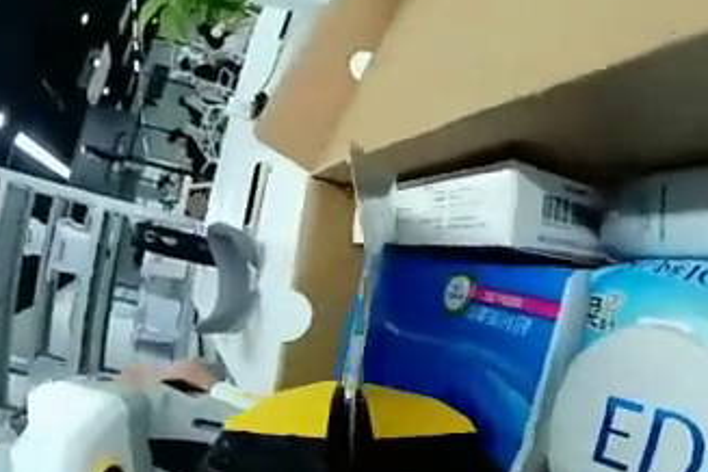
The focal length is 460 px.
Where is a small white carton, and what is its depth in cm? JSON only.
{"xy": [501, 206], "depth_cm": 13.6}
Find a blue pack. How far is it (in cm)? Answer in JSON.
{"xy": [457, 325], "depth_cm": 15.0}
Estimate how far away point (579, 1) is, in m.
0.099
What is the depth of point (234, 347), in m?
0.718
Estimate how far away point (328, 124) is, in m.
0.249
